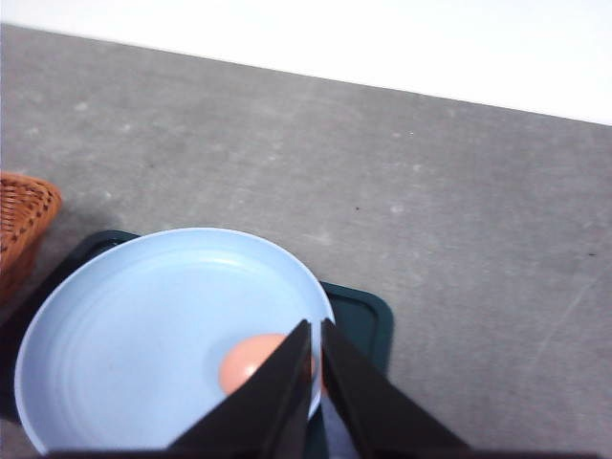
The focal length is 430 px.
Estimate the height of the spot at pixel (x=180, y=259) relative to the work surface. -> 1.8 cm
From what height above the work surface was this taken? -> 28.2 cm
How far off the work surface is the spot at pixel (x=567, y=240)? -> 0.0 cm
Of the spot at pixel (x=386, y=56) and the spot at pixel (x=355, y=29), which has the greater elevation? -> The spot at pixel (x=355, y=29)
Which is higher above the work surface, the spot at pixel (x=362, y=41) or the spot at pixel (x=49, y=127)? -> The spot at pixel (x=362, y=41)
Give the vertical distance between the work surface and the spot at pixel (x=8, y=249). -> 6.1 cm
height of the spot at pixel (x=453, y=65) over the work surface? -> 4.7 cm
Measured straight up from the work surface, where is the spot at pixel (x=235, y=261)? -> 1.7 cm
